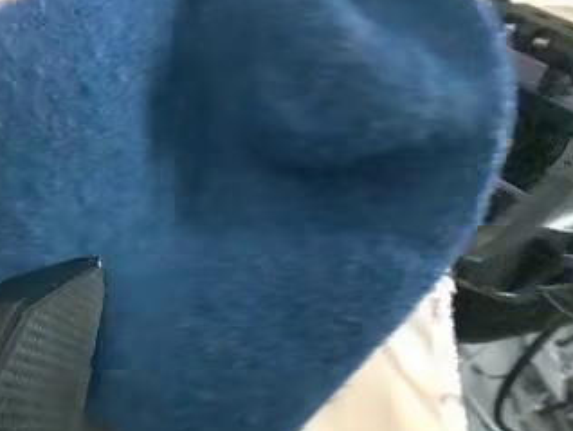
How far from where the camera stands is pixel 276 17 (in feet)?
0.350

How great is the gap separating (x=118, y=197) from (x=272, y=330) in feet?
0.100

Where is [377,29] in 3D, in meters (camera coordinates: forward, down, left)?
(0.107, -0.028, -0.014)

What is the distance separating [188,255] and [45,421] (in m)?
0.037

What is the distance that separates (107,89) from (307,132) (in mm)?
30

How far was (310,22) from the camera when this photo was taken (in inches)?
4.11

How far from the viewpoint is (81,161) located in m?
0.102

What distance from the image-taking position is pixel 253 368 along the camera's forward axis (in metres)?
0.102

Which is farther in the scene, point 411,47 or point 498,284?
point 498,284

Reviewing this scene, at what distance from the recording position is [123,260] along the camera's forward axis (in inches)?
4.20

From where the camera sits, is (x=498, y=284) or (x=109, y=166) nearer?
(x=109, y=166)

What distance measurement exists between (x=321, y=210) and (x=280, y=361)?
2.4 cm

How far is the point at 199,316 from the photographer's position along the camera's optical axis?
0.105 m

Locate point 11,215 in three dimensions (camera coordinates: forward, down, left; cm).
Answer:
(9.8, 0.0, 3.8)

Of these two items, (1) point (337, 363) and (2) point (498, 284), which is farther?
(2) point (498, 284)

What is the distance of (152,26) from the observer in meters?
0.108

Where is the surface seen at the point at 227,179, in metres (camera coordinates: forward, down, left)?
(0.112, -0.006, 0.009)

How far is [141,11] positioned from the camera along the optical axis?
106mm

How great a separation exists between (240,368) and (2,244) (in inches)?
1.49

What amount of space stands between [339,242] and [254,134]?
0.021 meters

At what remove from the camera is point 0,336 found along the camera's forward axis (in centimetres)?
7.2
